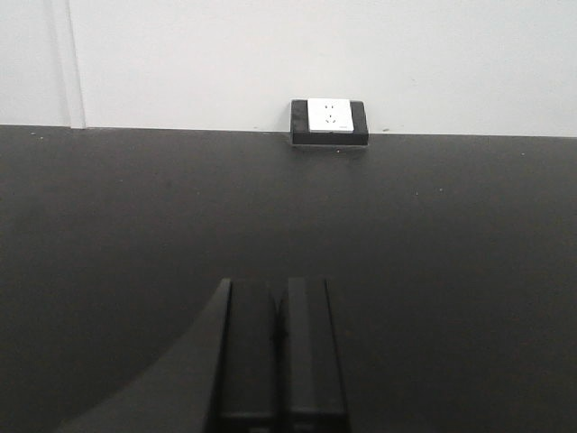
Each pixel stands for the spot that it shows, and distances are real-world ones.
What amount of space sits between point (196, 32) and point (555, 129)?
0.761 m

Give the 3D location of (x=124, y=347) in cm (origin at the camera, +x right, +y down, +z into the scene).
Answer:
(-11.7, 11.7, 34.6)

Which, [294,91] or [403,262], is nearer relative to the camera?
[403,262]

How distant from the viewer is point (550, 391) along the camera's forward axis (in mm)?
319

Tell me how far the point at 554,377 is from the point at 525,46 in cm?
73.0

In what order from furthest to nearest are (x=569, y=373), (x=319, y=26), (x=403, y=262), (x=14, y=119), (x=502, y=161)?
(x=14, y=119) > (x=319, y=26) > (x=502, y=161) > (x=403, y=262) > (x=569, y=373)

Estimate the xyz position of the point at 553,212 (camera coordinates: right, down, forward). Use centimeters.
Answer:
(37.0, 2.1, 59.9)

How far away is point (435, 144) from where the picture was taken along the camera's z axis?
86.7 cm

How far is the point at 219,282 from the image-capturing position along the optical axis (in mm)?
426

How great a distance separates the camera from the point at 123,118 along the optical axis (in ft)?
2.957

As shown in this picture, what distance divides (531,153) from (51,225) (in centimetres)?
80.2

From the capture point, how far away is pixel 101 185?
24.99 inches

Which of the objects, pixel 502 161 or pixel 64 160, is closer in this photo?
pixel 64 160

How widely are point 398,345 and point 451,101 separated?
681 mm

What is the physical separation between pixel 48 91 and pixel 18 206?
39.6 cm

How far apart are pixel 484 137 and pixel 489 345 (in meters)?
0.658

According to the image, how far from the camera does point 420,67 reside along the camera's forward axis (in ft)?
2.870

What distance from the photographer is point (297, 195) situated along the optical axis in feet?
2.051

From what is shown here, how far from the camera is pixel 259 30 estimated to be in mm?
839

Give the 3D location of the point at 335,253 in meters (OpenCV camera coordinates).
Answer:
(0.064, 0.062, 0.481)

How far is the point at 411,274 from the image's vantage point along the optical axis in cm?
45.0

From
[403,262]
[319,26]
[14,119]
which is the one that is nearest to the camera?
[403,262]

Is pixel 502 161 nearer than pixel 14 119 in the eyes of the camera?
Yes
